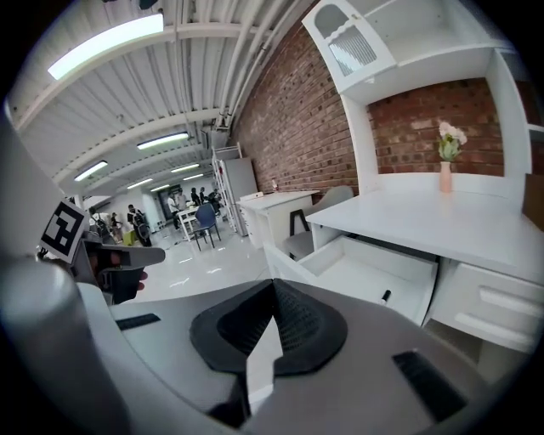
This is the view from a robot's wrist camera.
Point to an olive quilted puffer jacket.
not in the image

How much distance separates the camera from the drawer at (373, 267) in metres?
0.36

